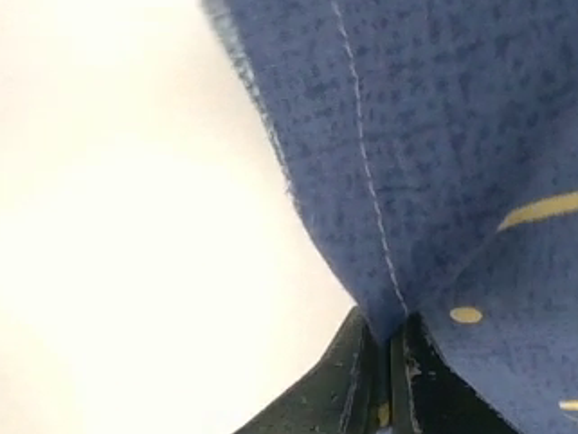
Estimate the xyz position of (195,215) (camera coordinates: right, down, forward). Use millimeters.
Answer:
(-21, 0, 169)

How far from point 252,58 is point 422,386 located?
69mm

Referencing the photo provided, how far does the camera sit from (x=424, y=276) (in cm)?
13.9

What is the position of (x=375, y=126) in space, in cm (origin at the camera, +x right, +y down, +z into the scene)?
(1.6, -1.6, 12.7)

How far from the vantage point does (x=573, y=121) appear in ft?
0.39

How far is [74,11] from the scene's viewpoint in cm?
14.2

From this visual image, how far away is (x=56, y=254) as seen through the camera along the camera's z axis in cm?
19.4

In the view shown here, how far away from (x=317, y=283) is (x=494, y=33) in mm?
80

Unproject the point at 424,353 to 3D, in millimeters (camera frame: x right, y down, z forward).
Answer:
(21, 21, 107)

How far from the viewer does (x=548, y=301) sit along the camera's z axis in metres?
0.14

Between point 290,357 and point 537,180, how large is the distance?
0.09m

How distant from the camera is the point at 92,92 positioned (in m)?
0.15

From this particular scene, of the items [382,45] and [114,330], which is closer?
[382,45]

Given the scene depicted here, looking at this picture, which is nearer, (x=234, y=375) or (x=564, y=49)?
(x=564, y=49)

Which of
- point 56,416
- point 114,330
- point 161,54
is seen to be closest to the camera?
point 161,54

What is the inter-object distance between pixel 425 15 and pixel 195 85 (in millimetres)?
52

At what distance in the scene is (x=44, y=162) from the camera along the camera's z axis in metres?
0.17

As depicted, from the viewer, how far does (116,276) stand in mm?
193

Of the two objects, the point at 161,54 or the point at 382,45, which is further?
the point at 161,54

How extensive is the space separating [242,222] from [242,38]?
1.90 inches

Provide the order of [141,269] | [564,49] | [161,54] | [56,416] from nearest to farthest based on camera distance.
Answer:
[564,49], [161,54], [141,269], [56,416]

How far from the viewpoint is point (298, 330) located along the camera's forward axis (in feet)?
0.61

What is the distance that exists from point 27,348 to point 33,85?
0.10m
